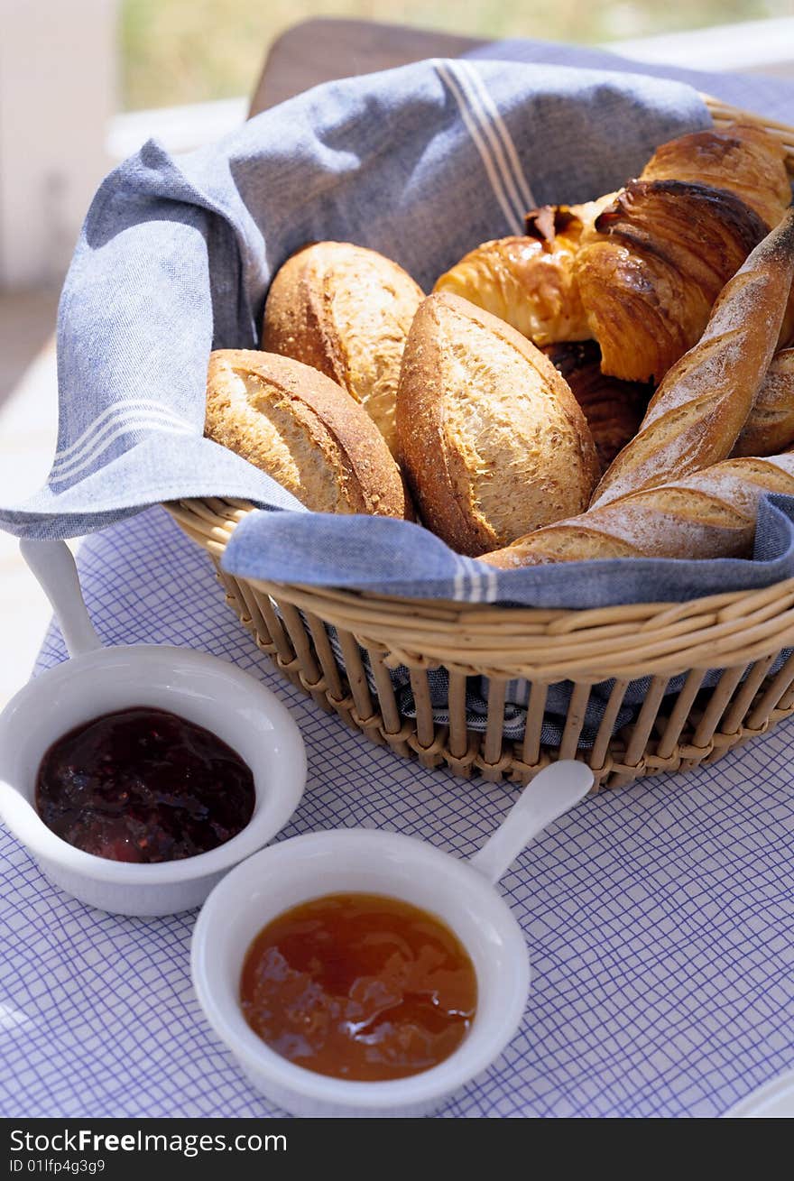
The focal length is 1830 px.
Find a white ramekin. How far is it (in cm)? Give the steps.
Pixel: (390, 879)
Endpoints: (216, 1031), (592, 779)
Apparent span = √((592 - 216)² + (1031 - 779)²) = 453 px
Physical span ≈ 11.8 cm
Depth = focal length · physical span / apparent span = 1830 · 11.8 / 453 = 47.7 cm
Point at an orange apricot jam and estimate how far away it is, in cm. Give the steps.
Pixel: (358, 986)
Endpoints: (243, 974), (476, 998)
Apparent span = √((476 - 243)² + (998 - 974)²) = 234 px
Physical span ≈ 6.0 cm
Depth = focal length · physical span / apparent span = 1830 · 6.0 / 234 = 46.9 cm
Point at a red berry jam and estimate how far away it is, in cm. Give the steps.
Pixel: (144, 787)
Endpoints: (38, 782), (253, 794)
Apparent span = √((253 - 38)² + (794 - 782)²) = 215 px
Physical span ≈ 6.0 cm
Depth = focal length · physical span / apparent span = 1830 · 6.0 / 215 = 51.1 cm
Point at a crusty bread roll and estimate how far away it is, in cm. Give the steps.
Pixel: (487, 429)
Endpoints: (435, 294), (525, 530)
Apparent span = √((525 - 435)² + (530 - 294)²) = 253 px
Physical span ≈ 8.1 cm
Depth = focal length · physical span / apparent span = 1830 · 8.1 / 253 = 58.6 cm
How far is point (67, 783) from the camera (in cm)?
51.0
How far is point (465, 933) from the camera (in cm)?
48.0
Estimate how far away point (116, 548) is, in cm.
63.6
